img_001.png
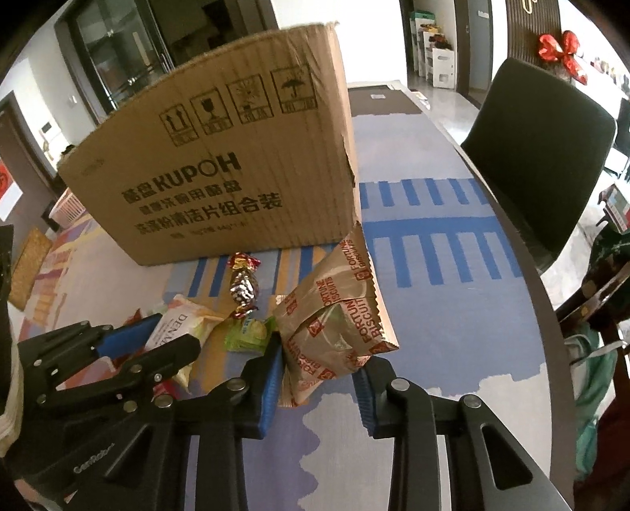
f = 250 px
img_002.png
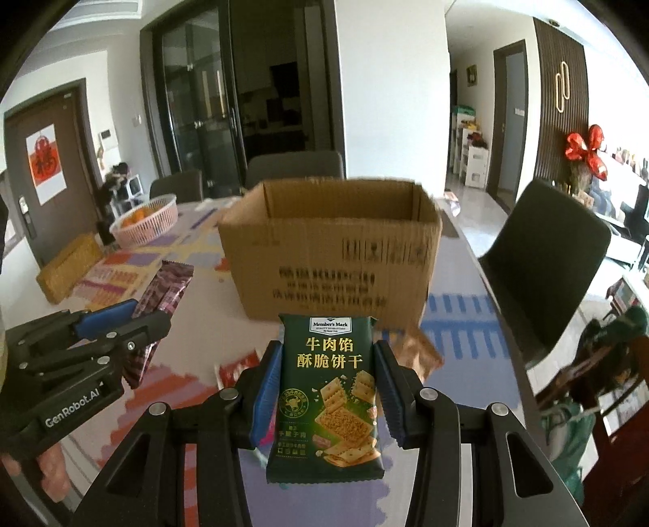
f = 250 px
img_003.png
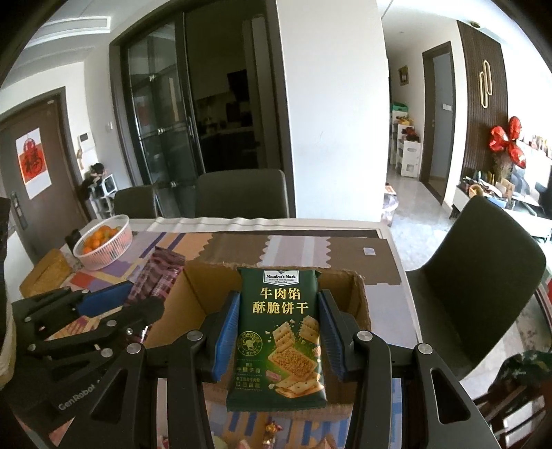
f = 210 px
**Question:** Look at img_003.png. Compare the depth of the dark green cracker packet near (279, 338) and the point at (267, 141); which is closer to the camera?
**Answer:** The dark green cracker packet near (279, 338)

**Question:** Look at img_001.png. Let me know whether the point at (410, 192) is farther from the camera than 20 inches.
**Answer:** No

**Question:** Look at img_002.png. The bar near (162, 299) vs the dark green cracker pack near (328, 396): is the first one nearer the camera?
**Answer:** No

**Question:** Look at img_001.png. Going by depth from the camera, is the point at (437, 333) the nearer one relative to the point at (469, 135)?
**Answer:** Yes

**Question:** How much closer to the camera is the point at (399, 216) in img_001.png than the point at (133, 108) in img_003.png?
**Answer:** 43.3 inches

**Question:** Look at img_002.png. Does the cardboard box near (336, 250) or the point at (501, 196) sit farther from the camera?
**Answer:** The point at (501, 196)

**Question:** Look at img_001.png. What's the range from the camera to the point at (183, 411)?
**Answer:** Roughly 2.4 inches

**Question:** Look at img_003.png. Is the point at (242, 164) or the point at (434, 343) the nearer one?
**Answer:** The point at (434, 343)

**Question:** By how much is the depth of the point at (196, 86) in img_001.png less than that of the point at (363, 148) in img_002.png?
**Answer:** 46.6 inches

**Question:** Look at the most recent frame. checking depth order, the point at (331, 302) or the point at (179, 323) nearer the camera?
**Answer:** The point at (331, 302)

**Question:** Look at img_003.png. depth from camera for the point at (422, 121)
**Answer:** Roughly 90.8 inches

